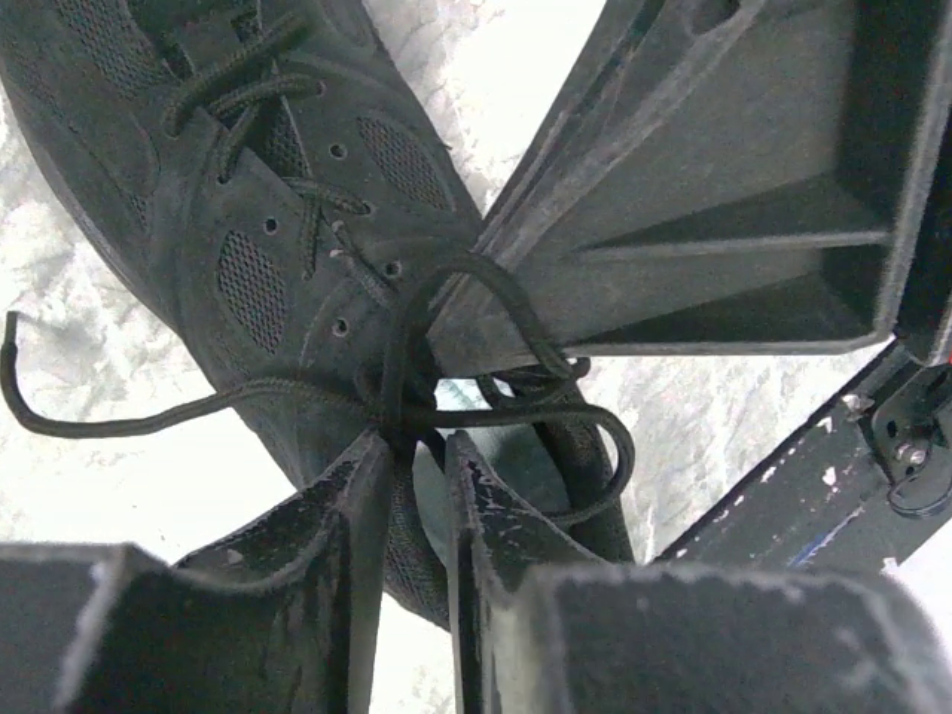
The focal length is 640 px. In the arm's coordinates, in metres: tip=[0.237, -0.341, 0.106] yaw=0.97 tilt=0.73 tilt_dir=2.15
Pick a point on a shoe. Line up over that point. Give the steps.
Shoe: at (238, 149)
Where the gripper would land: (418, 436)
Gap right in the picture ≈ -0.036 m
Gap up in the picture ≈ 0.065 m
Picture right, in the arm's axes = (cos(yaw), sin(yaw)) = (cos(0.97), sin(0.97)) = (0.565, 0.825)
Picture up, in the arm's axes = (-sin(yaw), cos(yaw)) = (-0.825, 0.565)
Move = gap right * picture right + gap up * picture up = -0.036 * (0.565, 0.825) + 0.065 * (-0.825, 0.565) = (-0.074, 0.007) m
Target = tip + move = (0.237, -0.341) + (-0.074, 0.007) = (0.163, -0.334) m
Distance to move = sqrt((-0.074)^2 + 0.007^2) = 0.074 m
Lined up to begin with (within 0.02 m)? 0.074 >= 0.02, so no
